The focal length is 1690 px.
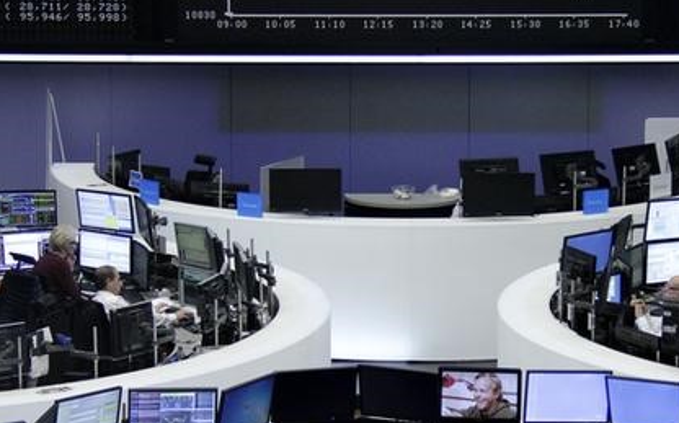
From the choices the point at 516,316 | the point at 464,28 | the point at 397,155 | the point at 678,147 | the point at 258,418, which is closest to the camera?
the point at 258,418

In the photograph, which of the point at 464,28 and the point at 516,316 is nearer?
the point at 516,316

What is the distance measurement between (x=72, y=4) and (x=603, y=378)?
5.13 metres

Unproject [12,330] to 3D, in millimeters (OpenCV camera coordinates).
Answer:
(-1667, 608, 8749)

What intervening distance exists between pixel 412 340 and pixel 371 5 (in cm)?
251

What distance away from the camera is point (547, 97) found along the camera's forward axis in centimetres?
1628

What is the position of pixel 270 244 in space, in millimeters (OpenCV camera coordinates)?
(-508, 240, 12486)

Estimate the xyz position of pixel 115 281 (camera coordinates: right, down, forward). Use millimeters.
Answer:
(-1433, 449, 10934)

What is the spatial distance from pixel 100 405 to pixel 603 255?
394 cm

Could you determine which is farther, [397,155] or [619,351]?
[397,155]

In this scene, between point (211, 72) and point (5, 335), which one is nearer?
point (5, 335)

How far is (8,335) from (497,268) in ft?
14.9

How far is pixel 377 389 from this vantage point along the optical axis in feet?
27.2

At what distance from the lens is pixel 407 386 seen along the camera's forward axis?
825 centimetres

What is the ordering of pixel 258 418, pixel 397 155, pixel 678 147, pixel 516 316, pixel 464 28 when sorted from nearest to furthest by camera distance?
pixel 258 418 < pixel 516 316 < pixel 464 28 < pixel 678 147 < pixel 397 155

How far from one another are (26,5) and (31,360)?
11.4ft

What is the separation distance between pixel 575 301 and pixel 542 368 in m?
1.07

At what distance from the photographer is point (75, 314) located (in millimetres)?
10073

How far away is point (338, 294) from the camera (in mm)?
12413

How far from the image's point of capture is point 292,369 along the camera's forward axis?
8656mm

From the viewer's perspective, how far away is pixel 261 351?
8899 millimetres

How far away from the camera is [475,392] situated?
819 centimetres

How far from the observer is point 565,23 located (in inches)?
453
